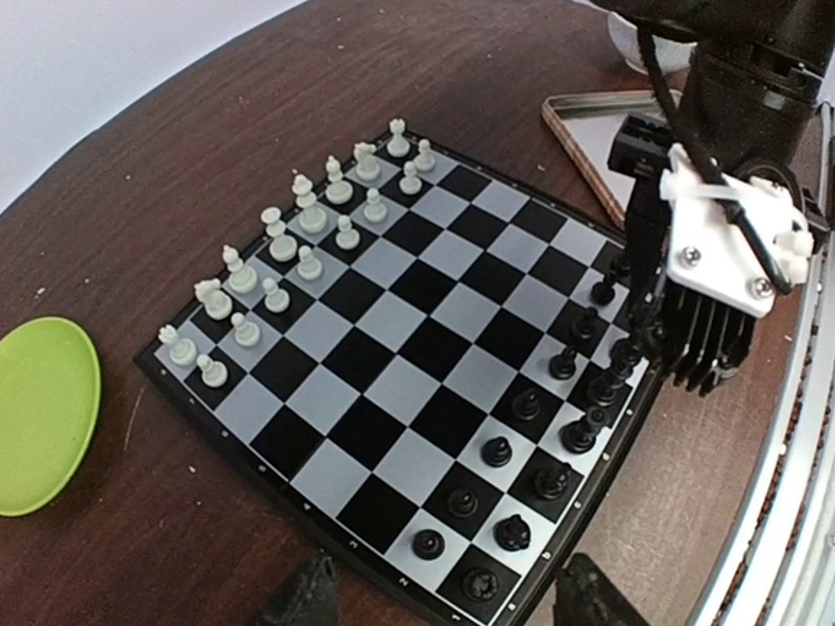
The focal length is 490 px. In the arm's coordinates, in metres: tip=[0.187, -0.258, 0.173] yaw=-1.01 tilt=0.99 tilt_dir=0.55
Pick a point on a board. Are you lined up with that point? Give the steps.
Board: pixel (365, 405)
Going straight down, the gripper lands at: (442, 592)
Offset right in the image ≈ -0.043 m
Offset up in the image ≈ 0.099 m
Image right, in the arm's axes = (cos(yaw), sin(yaw)) = (cos(-1.01), sin(-1.01)) = (0.532, -0.847)
Image up, in the arm's axes = (-sin(yaw), cos(yaw)) = (0.847, 0.532)
Move = offset right × image right + offset up × image up = -0.043 × (0.532, -0.847) + 0.099 × (0.847, 0.532) = (0.061, 0.089) m
Target = tip + move = (0.187, -0.258) + (0.061, 0.089) = (0.248, -0.169) m
Distance to move = √(0.061² + 0.089²) = 0.108 m
Lined up (within 0.02 m)? 0.108 ≥ 0.02, so no
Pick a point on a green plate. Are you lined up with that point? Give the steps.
Green plate: pixel (34, 392)
Going straight down, the gripper lands at: (442, 592)
Offset right in the image ≈ -0.302 m
Offset up in the image ≈ 0.096 m
Image right, in the arm's axes = (cos(yaw), sin(yaw)) = (cos(-1.01), sin(-1.01)) = (0.532, -0.847)
Image up, in the arm's axes = (-sin(yaw), cos(yaw)) = (0.847, 0.532)
Move = offset right × image right + offset up × image up = -0.302 × (0.532, -0.847) + 0.096 × (0.847, 0.532) = (-0.079, 0.307) m
Target = tip + move = (0.187, -0.258) + (-0.079, 0.307) = (0.108, 0.049) m
Distance to move = √((-0.079)² + 0.307²) = 0.317 m
Lined up (within 0.02 m)? 0.317 ≥ 0.02, so no
